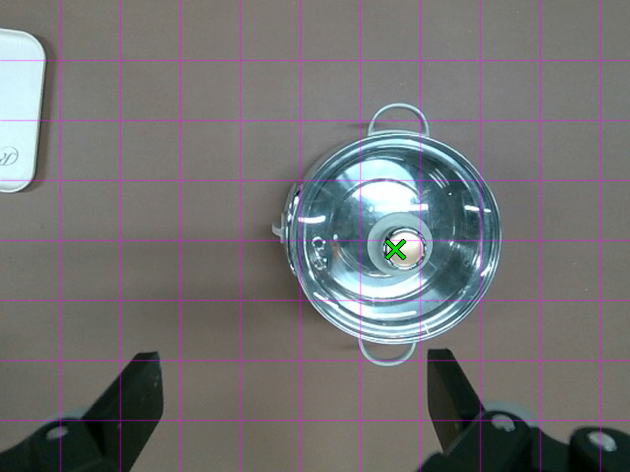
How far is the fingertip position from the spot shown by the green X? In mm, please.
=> 314 mm
